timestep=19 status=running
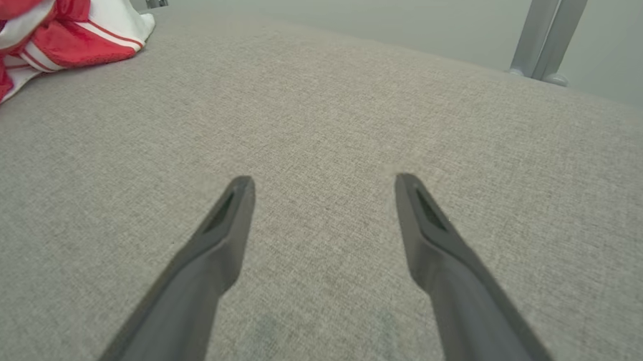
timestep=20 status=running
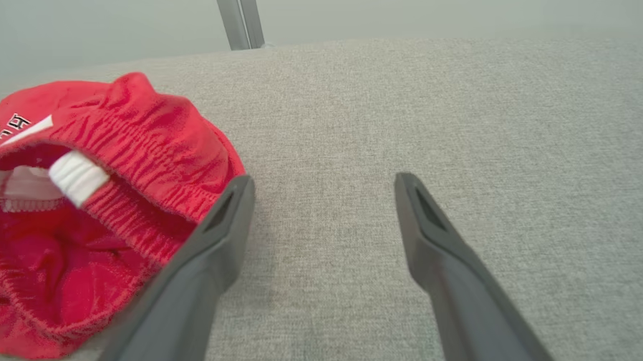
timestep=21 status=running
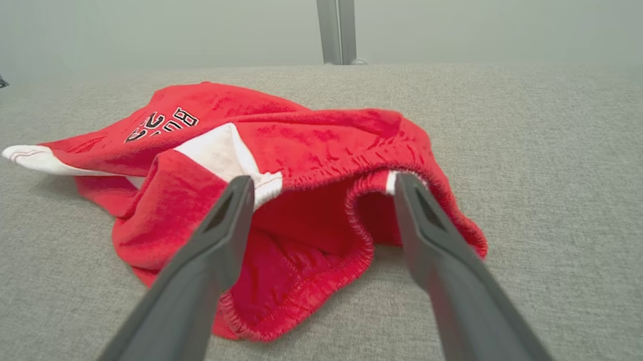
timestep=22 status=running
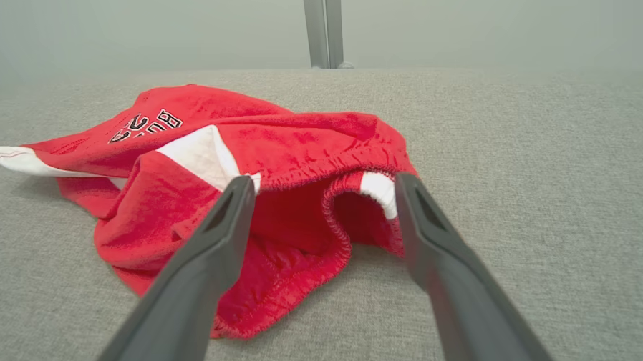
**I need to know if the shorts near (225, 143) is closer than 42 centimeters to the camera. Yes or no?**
yes

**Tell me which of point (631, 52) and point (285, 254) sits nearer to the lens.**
point (285, 254)

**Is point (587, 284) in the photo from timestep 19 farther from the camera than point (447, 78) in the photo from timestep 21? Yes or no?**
no

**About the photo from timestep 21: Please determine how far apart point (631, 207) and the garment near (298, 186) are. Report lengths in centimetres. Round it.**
approximately 20 centimeters

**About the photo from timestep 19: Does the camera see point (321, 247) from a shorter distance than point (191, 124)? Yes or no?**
yes

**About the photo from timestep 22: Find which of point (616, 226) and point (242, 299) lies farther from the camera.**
point (616, 226)

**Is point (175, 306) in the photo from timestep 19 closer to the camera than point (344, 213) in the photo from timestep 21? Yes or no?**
yes

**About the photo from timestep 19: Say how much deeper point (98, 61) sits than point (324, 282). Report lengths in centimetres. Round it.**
approximately 17 centimeters

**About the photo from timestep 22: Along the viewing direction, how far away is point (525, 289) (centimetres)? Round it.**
approximately 19 centimeters

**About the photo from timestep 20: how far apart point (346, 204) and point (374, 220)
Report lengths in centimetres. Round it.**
approximately 2 centimeters

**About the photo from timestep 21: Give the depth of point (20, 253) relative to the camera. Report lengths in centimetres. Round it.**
approximately 23 centimeters

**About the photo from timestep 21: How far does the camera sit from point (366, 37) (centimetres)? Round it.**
approximately 71 centimeters

